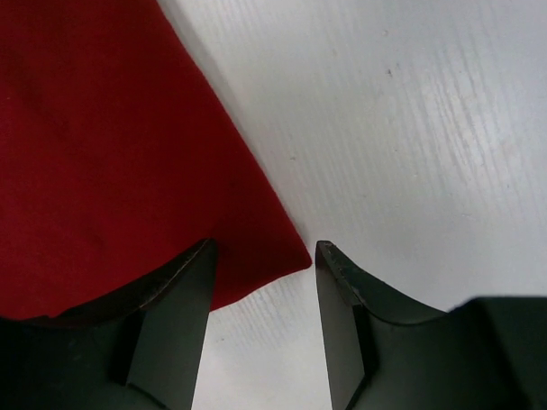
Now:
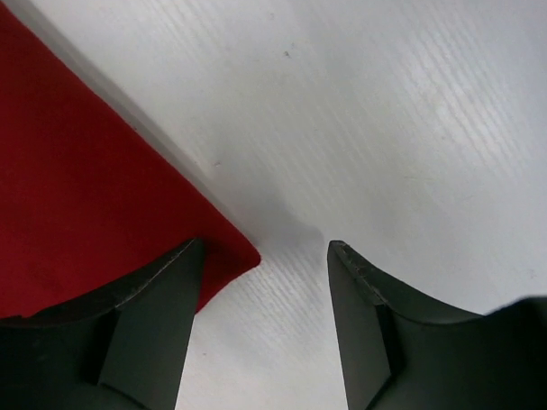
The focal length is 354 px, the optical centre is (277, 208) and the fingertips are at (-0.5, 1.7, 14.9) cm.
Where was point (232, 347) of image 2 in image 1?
[252, 338]
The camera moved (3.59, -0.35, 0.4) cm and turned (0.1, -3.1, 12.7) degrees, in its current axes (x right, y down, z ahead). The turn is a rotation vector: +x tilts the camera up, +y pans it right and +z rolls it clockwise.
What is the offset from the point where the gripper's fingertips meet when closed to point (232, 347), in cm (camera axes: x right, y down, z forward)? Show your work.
In image 1: (252, 338)
Lens distortion: small
With the camera's turn undone = (252, 338) rotated by (-0.1, 3.1, -12.7) degrees = (300, 339)
Parallax in x = 300 − 232 = 68 px
Pixels from centre = 300 − 277 = 23 px
Depth = (focal length × move right − pixels from centre × move ahead) ÷ parallax = (354 × 3.59 − 23 × 0.4) ÷ 68 = (1270.86 − 9.2) ÷ 68 = 1261.66 ÷ 68 = 18.6 cm
Right of the camera = (x − centre x) × depth ÷ focal length = (232 − 277) × 18.6 ÷ 354 = -2.4 cm
Down from the camera = (y − centre y) × depth ÷ focal length = (347 − 208) × 18.6 ÷ 354 = 7.3 cm
Offset = (right, down, depth) − fingertips = (-2.4, 7.3, 18.6) − (-0.5, 1.7, 14.9) = (-1.9, 5.6, 3.7) cm
Between the fingers? no
